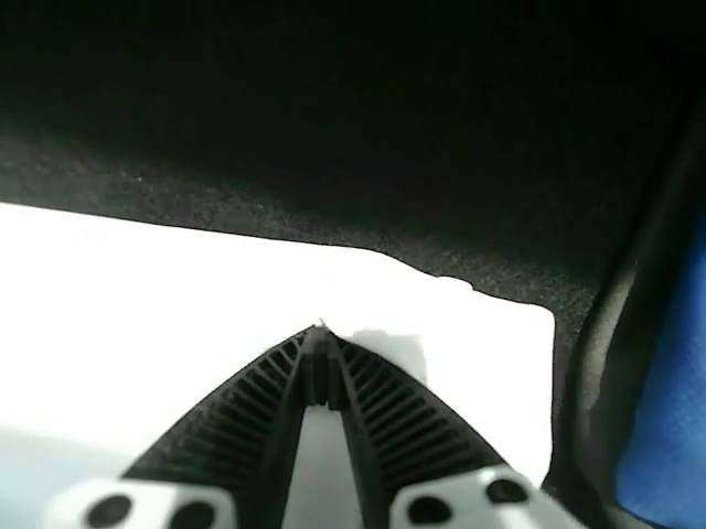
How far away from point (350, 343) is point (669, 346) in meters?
0.071

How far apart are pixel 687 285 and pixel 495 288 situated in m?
0.042

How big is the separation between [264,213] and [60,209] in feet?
0.169

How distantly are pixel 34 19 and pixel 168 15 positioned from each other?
0.106ft

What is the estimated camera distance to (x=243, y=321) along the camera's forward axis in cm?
13.2

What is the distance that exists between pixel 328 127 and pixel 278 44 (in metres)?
0.023

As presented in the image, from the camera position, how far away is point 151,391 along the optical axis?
13.5 cm

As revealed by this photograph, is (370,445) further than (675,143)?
No

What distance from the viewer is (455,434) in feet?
0.301

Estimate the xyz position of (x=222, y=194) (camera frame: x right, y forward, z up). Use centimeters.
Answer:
(-3.2, 12.8, 1.6)

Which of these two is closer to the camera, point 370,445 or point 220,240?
point 370,445

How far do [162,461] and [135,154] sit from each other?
0.253ft

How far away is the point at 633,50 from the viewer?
0.126 metres

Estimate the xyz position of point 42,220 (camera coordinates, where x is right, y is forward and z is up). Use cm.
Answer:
(-7.7, 12.7, 0.9)

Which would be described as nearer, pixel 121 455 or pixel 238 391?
pixel 238 391

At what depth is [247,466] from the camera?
0.085 metres

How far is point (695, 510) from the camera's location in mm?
96

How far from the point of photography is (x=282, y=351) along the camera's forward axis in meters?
0.119

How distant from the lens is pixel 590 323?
0.445 feet

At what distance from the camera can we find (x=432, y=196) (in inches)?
5.11

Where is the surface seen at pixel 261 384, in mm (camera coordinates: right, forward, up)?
(-18, 108, -27)
